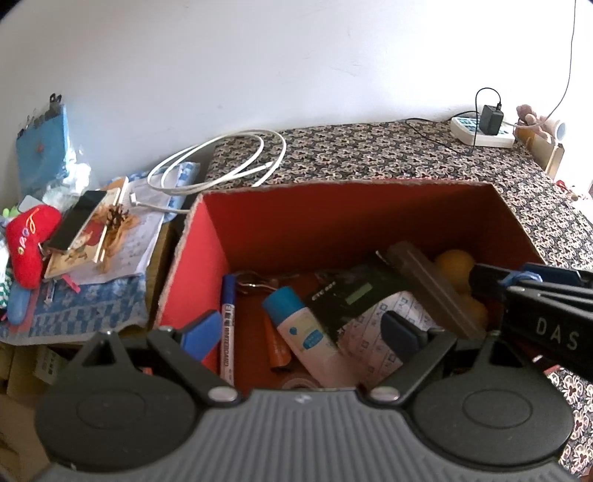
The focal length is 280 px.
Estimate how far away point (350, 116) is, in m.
0.584
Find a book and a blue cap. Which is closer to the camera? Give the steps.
Book: at (94, 237), depth ≈ 37.2 cm
Blue cap: at (283, 303), depth ≈ 25.9 cm
Depths: 25.9 < 37.2
Closer: blue cap
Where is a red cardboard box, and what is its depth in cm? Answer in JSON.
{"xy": [334, 187], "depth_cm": 23.0}
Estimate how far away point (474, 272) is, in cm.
14.2
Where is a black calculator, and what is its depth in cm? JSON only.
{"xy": [356, 297], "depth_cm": 25.1}
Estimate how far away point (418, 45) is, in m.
0.456
